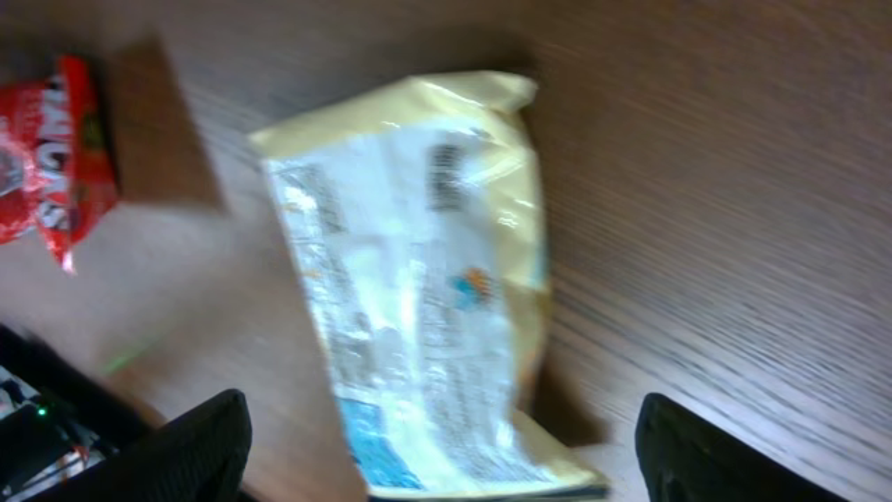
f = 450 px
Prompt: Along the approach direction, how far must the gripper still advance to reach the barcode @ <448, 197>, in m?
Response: 0.085m

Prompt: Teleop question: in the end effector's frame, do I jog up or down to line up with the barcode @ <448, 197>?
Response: up

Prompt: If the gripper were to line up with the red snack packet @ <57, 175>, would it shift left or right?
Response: left

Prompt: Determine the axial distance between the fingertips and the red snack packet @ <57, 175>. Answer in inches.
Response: 6.6in

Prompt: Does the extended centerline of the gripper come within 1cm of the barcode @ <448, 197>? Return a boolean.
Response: false

